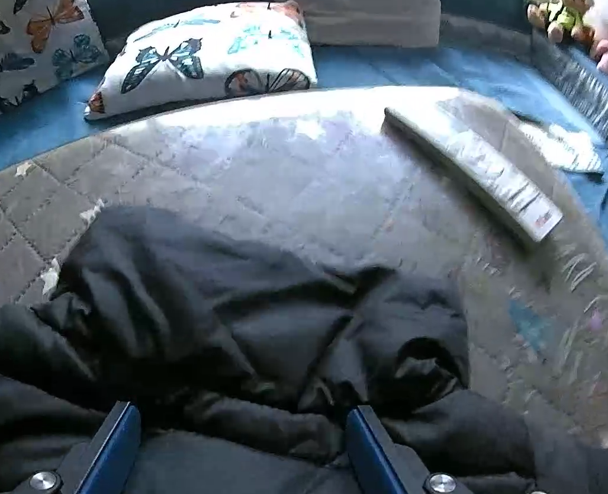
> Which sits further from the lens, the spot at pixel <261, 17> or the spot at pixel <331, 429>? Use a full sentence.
Between the spot at pixel <261, 17> and the spot at pixel <331, 429>, the one that lies farther from the camera is the spot at pixel <261, 17>.
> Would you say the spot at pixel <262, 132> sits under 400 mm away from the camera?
yes
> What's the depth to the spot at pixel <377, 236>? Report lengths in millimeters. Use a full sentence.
The depth at the spot at pixel <377, 236> is 197 mm.
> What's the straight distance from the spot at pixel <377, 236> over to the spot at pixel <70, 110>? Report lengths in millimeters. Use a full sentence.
As the crow flies, the spot at pixel <377, 236> to the spot at pixel <70, 110> is 1083 mm.
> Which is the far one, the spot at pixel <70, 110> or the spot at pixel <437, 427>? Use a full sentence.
Of the spot at pixel <70, 110> and the spot at pixel <437, 427>, the more distant from the viewpoint is the spot at pixel <70, 110>.
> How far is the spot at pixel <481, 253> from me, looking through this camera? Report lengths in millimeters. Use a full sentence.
Relative to the camera, the spot at pixel <481, 253> sits at a depth of 195 mm.
